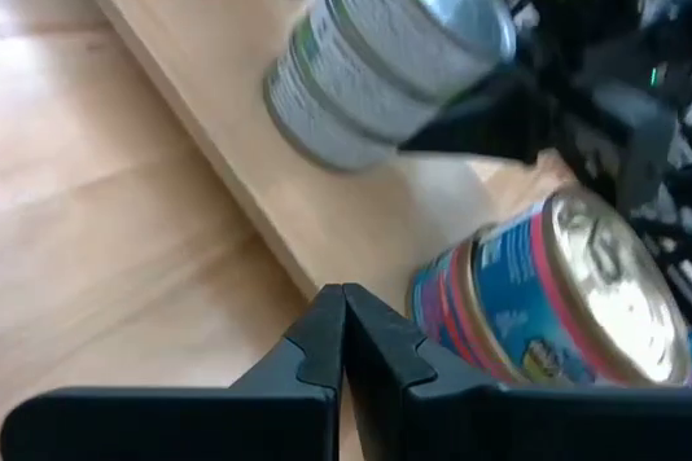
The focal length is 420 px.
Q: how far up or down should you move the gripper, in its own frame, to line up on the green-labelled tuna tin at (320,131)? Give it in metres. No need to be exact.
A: The gripper's vertical error to the green-labelled tuna tin at (320,131), expressed in its own frame, is 0.03 metres up.
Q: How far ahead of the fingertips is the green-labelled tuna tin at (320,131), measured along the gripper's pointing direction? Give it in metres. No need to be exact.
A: In the gripper's forward direction, the gap from the tips to the green-labelled tuna tin at (320,131) measures 0.13 metres.
